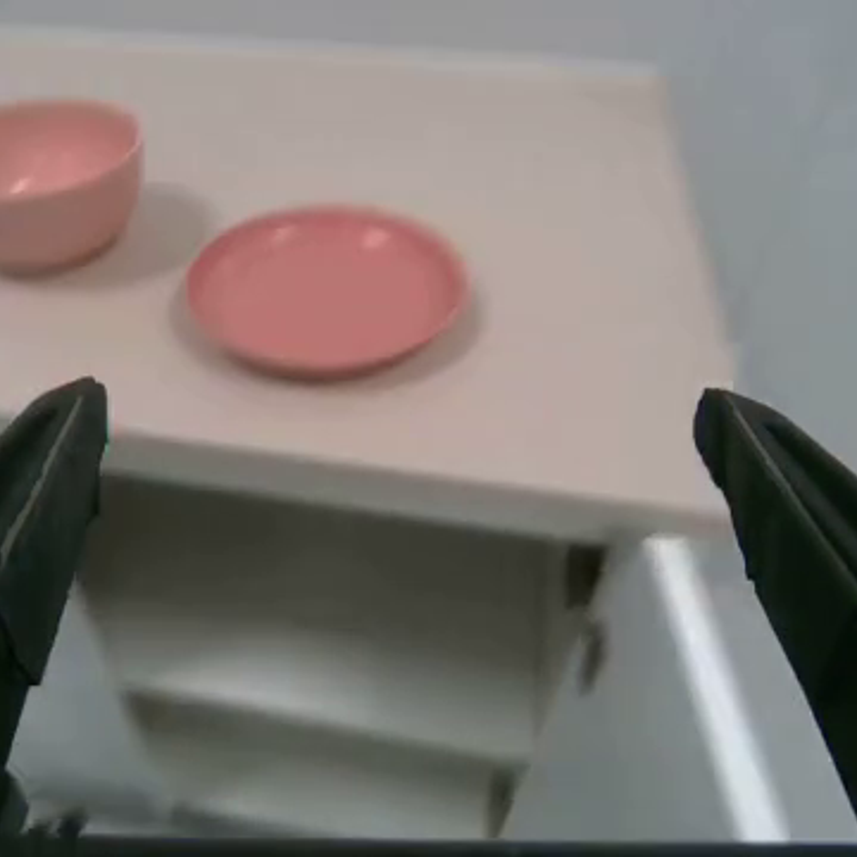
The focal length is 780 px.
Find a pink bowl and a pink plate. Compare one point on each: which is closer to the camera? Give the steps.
Pink bowl: pixel (27, 167), depth ≈ 55.6 cm
Pink plate: pixel (329, 286), depth ≈ 49.6 cm
Comparison: 49.6 < 55.6
Closer to the camera: pink plate
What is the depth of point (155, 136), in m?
0.659
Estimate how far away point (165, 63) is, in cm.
78.8
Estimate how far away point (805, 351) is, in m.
0.993
